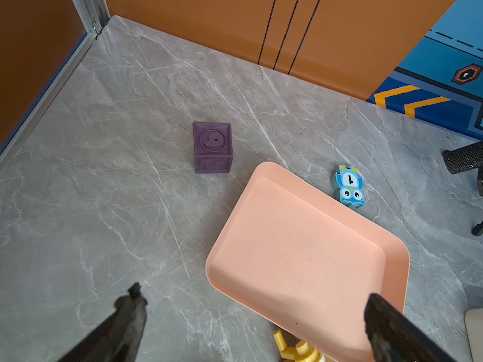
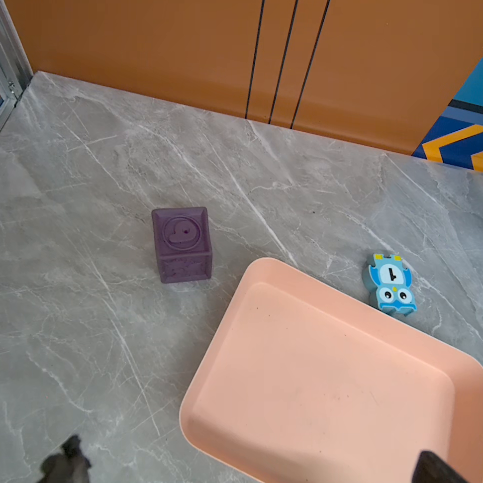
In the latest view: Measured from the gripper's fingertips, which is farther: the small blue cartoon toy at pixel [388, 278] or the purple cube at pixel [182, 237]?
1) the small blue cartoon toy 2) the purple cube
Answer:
1) the small blue cartoon toy
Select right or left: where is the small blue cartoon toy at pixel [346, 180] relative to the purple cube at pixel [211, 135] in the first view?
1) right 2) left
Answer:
1) right
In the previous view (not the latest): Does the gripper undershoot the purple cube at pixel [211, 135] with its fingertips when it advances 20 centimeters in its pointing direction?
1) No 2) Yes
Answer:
2) Yes
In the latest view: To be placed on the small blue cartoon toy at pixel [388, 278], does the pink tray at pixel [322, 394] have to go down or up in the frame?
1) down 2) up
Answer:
2) up
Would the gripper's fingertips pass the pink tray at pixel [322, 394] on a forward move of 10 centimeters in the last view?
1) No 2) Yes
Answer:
1) No
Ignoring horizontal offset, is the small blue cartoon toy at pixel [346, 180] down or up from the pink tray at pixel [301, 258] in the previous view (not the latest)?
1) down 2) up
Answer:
2) up
